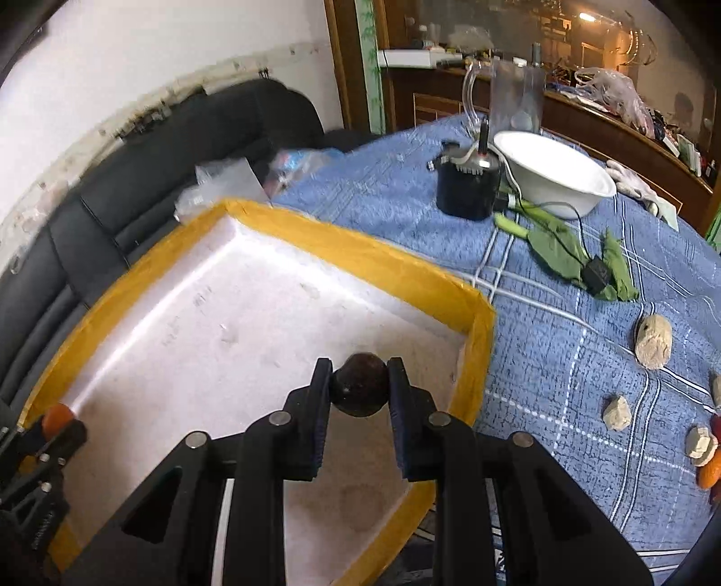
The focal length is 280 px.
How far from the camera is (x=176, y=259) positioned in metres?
0.187

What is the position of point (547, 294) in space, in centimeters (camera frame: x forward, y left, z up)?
(16.8, -13.9, 0.2)

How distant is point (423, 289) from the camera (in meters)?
0.152

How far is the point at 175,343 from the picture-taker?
166mm

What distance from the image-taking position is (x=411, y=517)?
0.077 metres

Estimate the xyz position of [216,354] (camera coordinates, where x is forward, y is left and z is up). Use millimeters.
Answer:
(161, 91, -37)

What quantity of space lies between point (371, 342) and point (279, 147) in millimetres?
961

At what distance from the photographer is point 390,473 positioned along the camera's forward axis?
0.114m

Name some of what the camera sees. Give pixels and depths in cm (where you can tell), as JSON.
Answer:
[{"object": "white bowl", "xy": [554, 176]}, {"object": "blue checked tabletop", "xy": [563, 343], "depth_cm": 14.4}, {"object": "dark round fruit", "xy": [361, 390], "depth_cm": 10.3}]

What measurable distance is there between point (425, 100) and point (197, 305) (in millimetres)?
960

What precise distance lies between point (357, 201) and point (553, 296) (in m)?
0.193

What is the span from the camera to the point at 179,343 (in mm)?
166

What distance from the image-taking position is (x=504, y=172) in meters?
0.213

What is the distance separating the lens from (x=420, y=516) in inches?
2.90

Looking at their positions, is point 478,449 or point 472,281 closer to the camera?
point 478,449

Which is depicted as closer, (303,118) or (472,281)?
(472,281)

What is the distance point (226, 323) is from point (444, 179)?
208mm

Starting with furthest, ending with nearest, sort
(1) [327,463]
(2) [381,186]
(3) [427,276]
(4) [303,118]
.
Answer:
(4) [303,118]
(2) [381,186]
(3) [427,276]
(1) [327,463]
